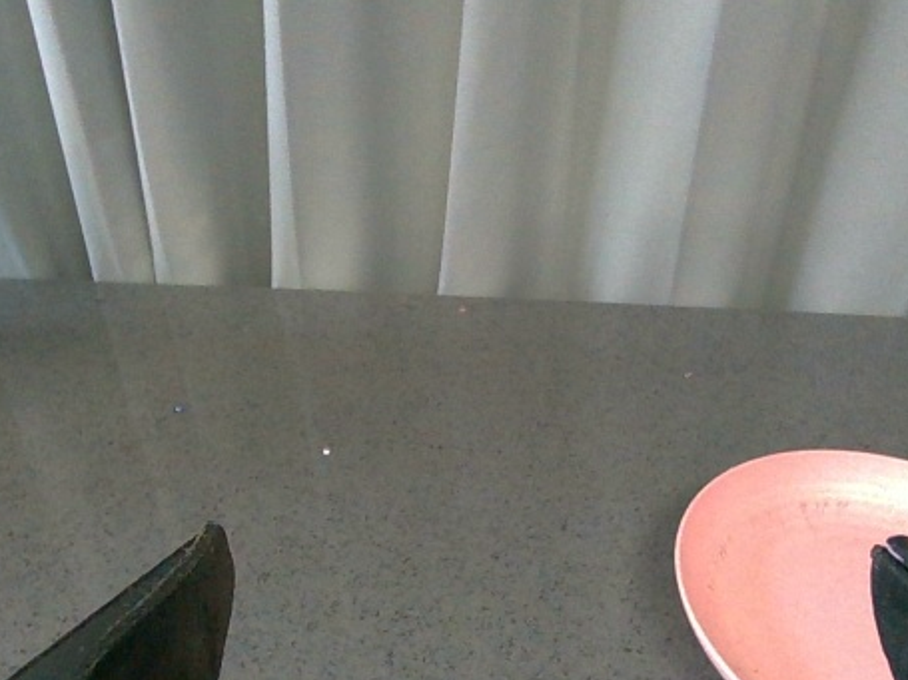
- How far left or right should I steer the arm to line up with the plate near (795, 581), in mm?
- 164 millimetres to the right, roughly.
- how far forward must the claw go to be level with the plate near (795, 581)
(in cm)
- Close to 23.9 centimetres.
